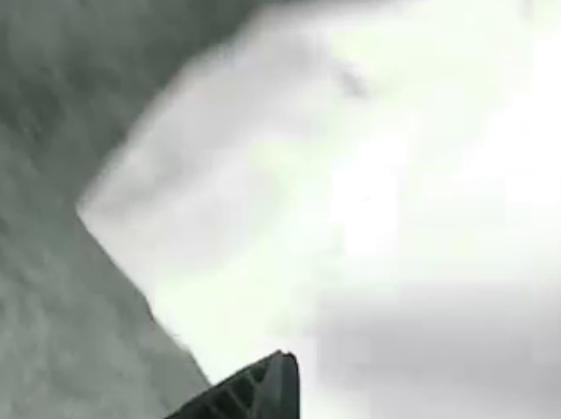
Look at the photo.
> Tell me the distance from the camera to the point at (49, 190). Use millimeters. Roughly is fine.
~164 millimeters
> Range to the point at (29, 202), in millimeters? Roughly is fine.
~166 millimeters
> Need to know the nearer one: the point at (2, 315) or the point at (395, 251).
the point at (395, 251)
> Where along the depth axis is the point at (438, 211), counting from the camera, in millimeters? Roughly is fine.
~150 millimeters
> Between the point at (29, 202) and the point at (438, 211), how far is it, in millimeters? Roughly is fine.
~85 millimeters
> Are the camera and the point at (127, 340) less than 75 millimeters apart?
no
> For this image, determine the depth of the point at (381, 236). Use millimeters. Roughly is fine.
~155 millimeters
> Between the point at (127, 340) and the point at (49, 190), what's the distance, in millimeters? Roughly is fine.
~41 millimeters
